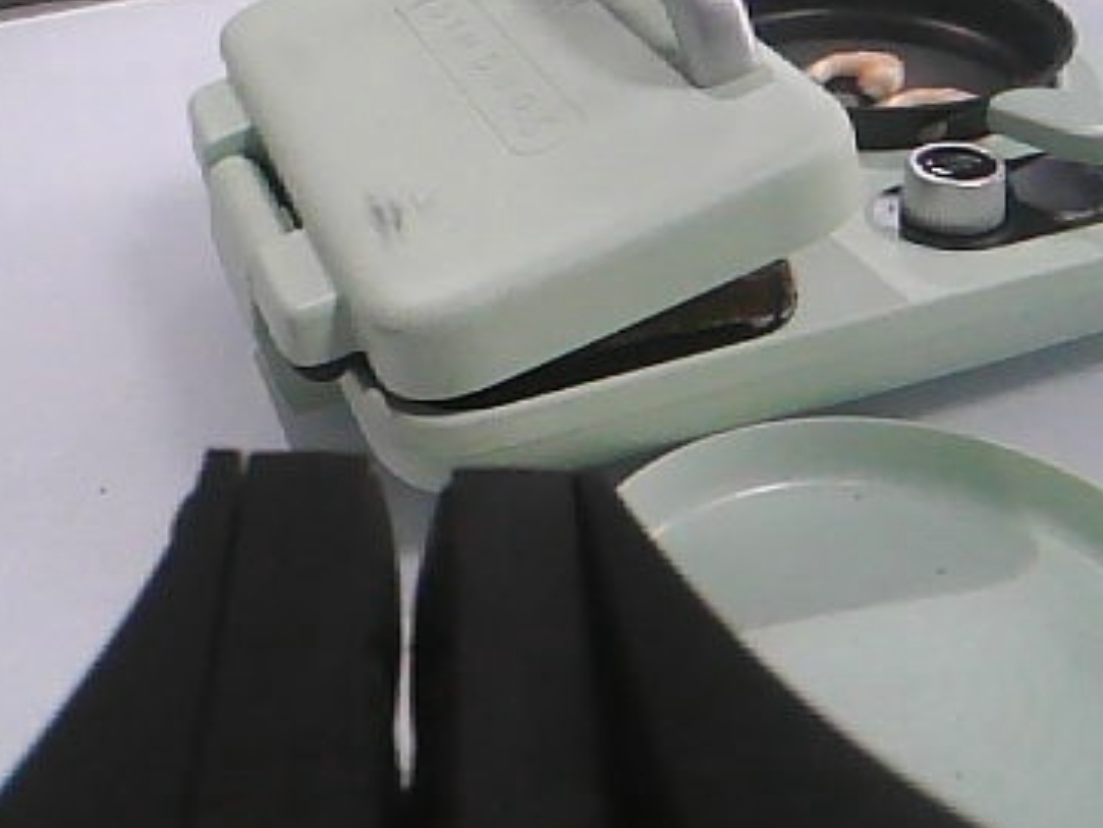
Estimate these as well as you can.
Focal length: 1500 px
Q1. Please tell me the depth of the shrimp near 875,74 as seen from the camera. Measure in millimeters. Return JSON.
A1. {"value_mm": 614}

